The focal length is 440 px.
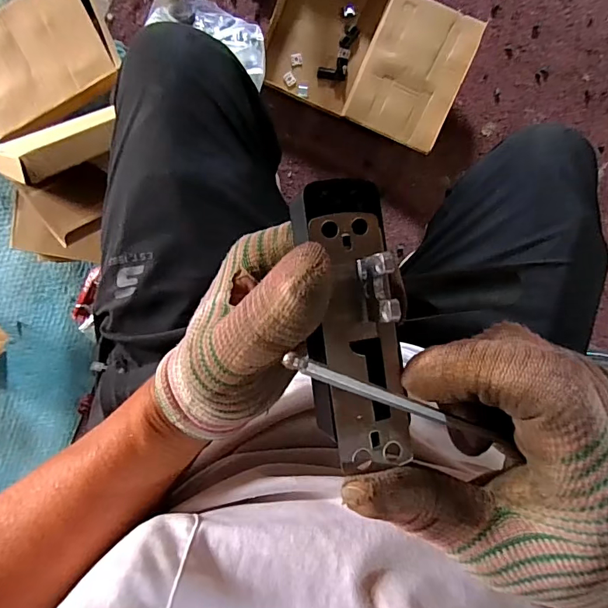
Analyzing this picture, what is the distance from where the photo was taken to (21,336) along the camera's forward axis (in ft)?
2.989

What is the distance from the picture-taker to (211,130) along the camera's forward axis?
364 mm

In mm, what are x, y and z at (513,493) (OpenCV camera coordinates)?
(74, 66, 157)

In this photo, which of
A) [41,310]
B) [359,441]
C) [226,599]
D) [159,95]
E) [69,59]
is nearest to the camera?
[359,441]

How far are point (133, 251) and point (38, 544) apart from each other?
7.97 inches

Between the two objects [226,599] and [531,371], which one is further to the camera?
[226,599]

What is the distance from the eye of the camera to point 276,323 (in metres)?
0.151

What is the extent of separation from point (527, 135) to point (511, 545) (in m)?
0.454

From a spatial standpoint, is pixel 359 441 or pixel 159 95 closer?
pixel 359 441

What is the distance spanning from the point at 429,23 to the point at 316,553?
2.857 feet

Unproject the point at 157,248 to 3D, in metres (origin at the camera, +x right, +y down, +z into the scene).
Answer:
(-0.116, -0.045, 0.344)

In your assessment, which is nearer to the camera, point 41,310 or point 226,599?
point 226,599

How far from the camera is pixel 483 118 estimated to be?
84.4 centimetres

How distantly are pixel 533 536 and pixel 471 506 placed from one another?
0.069 feet

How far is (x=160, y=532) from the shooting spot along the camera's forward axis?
217mm

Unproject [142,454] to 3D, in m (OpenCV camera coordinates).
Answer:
(-0.080, 0.074, 0.226)

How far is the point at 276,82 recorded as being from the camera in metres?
0.811

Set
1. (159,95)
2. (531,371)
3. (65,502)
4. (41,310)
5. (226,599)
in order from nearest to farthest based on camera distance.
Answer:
1. (531,371)
2. (226,599)
3. (65,502)
4. (159,95)
5. (41,310)

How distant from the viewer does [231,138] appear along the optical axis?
37.4 centimetres

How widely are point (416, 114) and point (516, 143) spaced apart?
0.370m

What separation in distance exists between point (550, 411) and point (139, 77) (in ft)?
1.295

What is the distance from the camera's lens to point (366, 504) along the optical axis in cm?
14.9

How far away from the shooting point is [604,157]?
87.2 cm
